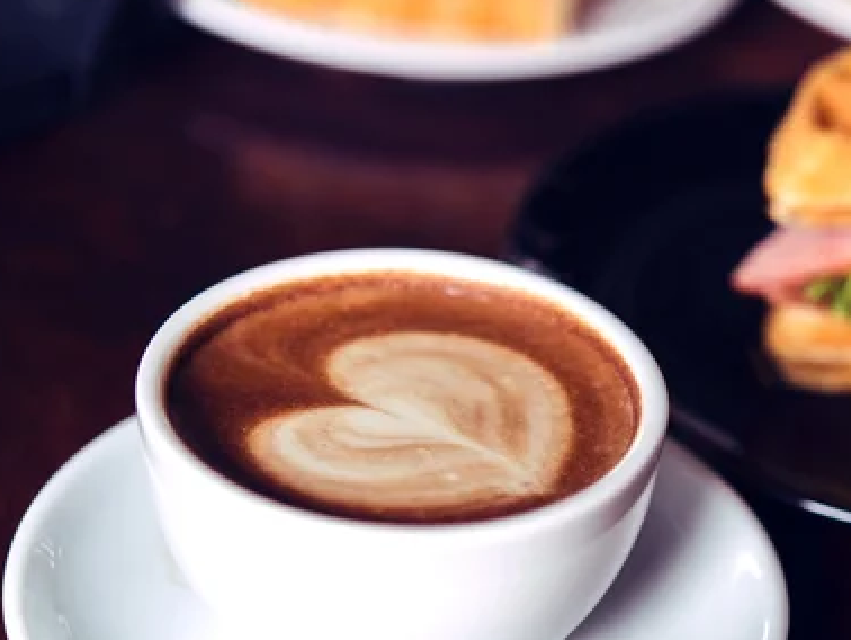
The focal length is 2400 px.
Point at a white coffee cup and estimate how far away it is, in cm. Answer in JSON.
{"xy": [397, 573], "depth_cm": 42.5}
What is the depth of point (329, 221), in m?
0.635
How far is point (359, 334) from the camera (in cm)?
47.9
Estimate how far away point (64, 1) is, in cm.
68.4
